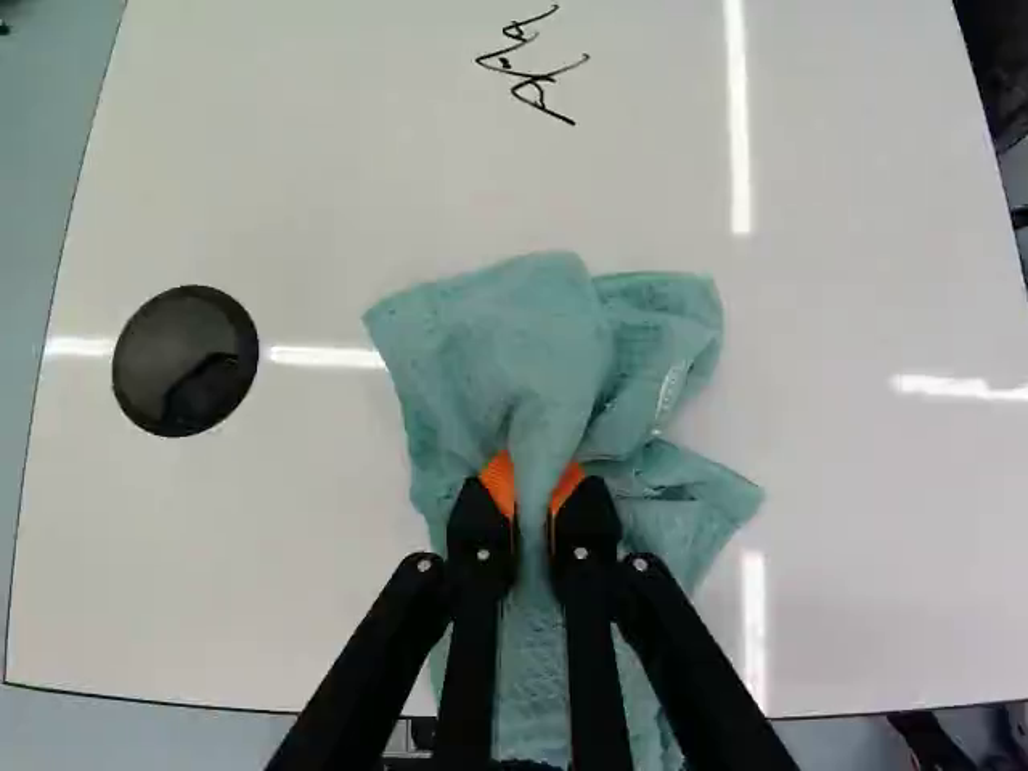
Operator: Exceeds 5cm in width: the disc?
Robot: Yes
Operator: Tell me the distance from the viewpoint to the disc. Report lengths in centimeters. Roughly is fine.
Robot: 22
